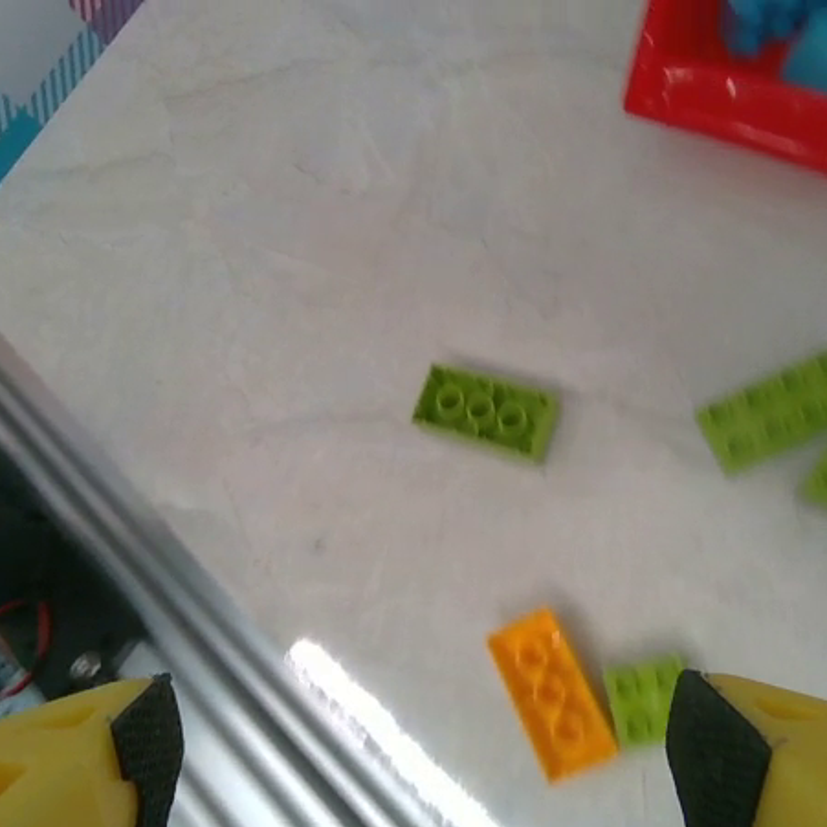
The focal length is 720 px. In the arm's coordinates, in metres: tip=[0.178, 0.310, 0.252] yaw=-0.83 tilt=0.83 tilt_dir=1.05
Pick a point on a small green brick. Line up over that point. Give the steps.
Small green brick: at (644, 699)
Where the gripper would land: (595, 690)
Error right in the image: about 0.018 m
Error up in the image: about -0.004 m
Image right, in the arm's axes = (cos(yaw), sin(yaw)) = (cos(-0.83), sin(-0.83)) = (0.675, -0.738)
Image up, in the arm's axes = (-sin(yaw), cos(yaw)) = (0.738, 0.675)
Move = error right * image right + error up * image up = 0.018 * (0.675, -0.738) + (-0.004) * (0.738, 0.675) = (0.009, -0.016) m
New position = tip + move = (0.178, 0.310) + (0.009, -0.016) = (0.187, 0.294) m
Distance to move = sqrt(0.009^2 + (-0.016)^2) = 0.018 m
Lined up to begin with (within 0.02 m)? 0.018 < 0.02, so yes
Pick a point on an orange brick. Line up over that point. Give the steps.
Orange brick: at (552, 694)
Where the gripper would land: (595, 690)
Error right in the image: about -0.018 m
Error up in the image: about -0.001 m
Image right, in the arm's axes = (cos(yaw), sin(yaw)) = (cos(-0.83), sin(-0.83)) = (0.675, -0.738)
Image up, in the arm's axes = (-sin(yaw), cos(yaw)) = (0.738, 0.675)
Move = error right * image right + error up * image up = -0.018 * (0.675, -0.738) + (-0.001) * (0.738, 0.675) = (-0.013, 0.013) m
New position = tip + move = (0.178, 0.310) + (-0.013, 0.013) = (0.165, 0.323) m
Distance to move = sqrt((-0.013)^2 + 0.013^2) = 0.018 m
Lined up to begin with (within 0.02 m)? 0.018 < 0.02, so yes
